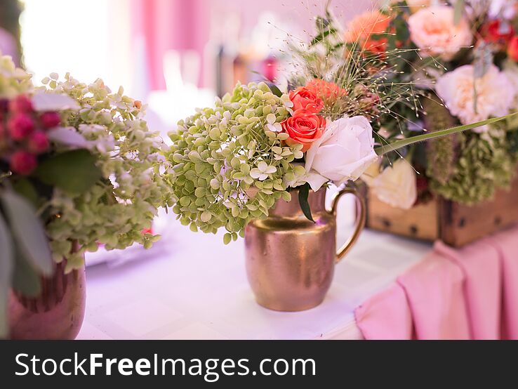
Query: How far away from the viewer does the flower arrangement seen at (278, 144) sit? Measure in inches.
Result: 22.8 inches
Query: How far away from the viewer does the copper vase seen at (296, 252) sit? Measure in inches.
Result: 24.7 inches
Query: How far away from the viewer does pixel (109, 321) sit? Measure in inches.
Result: 24.8 inches
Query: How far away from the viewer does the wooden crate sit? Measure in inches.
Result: 31.8 inches
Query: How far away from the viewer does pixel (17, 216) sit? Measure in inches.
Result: 17.6 inches
